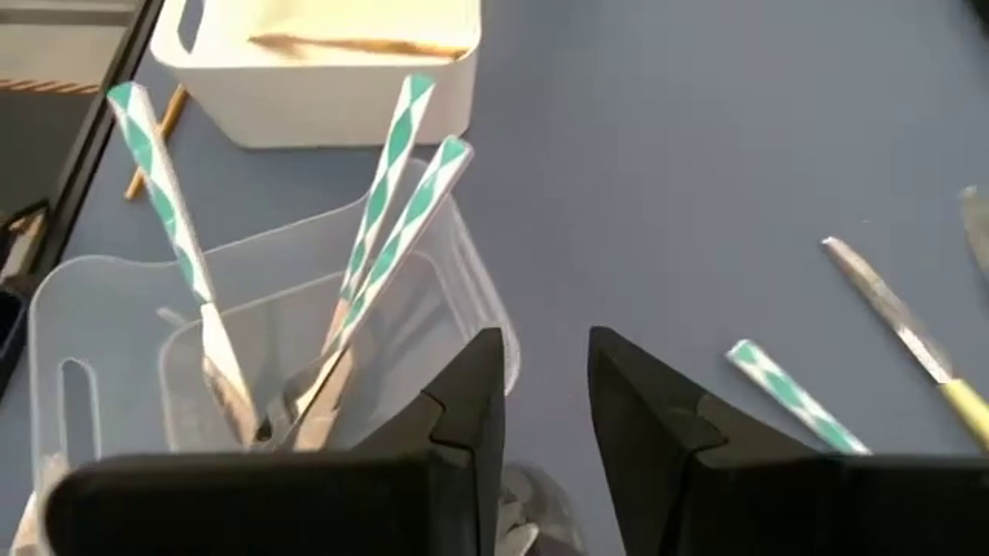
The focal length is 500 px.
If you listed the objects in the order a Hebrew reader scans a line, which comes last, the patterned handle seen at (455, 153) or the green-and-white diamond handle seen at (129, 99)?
the green-and-white diamond handle
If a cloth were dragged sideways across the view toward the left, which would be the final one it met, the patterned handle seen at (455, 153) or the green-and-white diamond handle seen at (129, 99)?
the green-and-white diamond handle
